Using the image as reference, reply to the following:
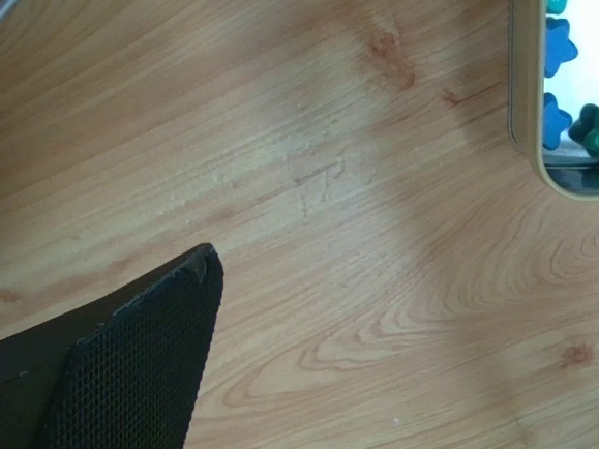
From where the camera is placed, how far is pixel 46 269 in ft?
1.10

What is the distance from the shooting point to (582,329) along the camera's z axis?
31.1cm

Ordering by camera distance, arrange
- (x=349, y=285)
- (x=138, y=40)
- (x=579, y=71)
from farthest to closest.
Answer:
(x=349, y=285) → (x=138, y=40) → (x=579, y=71)

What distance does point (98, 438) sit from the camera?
0.10 m

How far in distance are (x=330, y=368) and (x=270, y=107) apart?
130 millimetres

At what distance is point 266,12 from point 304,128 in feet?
0.17

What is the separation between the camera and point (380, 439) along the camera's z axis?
0.34 m

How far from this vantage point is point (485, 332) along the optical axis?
31.8 cm

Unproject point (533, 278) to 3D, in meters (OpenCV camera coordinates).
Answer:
(0.110, 0.026, 0.306)

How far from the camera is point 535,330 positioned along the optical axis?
1.031 feet

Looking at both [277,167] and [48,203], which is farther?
[48,203]

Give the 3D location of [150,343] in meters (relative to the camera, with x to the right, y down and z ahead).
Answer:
(-0.023, 0.019, 0.116)

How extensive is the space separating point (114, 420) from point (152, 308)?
1.9 cm

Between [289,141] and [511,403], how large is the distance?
0.17 m

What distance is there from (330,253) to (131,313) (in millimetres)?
209

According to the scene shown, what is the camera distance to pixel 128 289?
0.12 metres

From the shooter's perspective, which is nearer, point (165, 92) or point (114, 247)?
point (165, 92)

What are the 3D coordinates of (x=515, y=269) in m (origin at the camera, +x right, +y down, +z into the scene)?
(0.101, 0.021, 0.305)

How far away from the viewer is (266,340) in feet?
1.10

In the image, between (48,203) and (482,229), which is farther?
(48,203)

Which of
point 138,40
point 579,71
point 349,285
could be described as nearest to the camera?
point 579,71

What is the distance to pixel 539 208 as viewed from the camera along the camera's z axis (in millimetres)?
294

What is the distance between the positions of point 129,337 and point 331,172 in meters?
0.20
